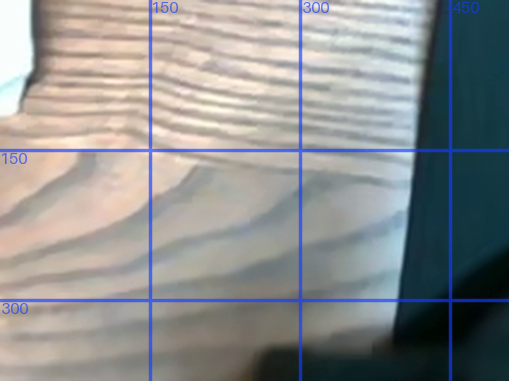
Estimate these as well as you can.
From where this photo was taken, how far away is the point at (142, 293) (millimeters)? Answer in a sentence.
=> The depth is 216 millimetres.
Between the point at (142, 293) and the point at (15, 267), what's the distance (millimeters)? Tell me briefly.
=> Roughly 35 millimetres in a straight line.
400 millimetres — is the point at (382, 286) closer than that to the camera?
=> yep
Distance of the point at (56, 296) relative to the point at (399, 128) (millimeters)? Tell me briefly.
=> ~102 millimetres
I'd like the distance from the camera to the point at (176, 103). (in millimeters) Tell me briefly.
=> 220 millimetres, roughly.
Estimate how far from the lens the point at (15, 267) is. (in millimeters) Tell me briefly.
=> About 222 millimetres.
